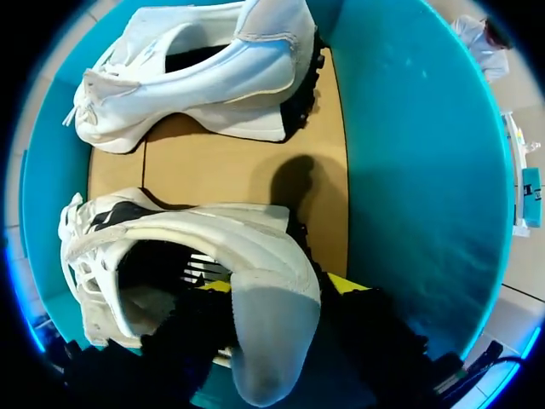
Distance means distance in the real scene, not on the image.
The direct distance between the point at (291, 76) and the point at (395, 232) works out to 0.104 metres.
The direct distance between the point at (369, 164) and the point at (203, 147) works out to 0.141 metres.
The direct distance between the point at (319, 92) and the point at (410, 224) works out to 0.146 metres.
The camera sees the point at (203, 147) at a depth of 0.147 metres.
From the lens, the point at (395, 232) is about 0.086 metres away.
Of the point at (369, 164) and the point at (401, 313), the camera is farther from the point at (369, 164).
The point at (319, 92) lies at roughly 0.147 metres from the camera.
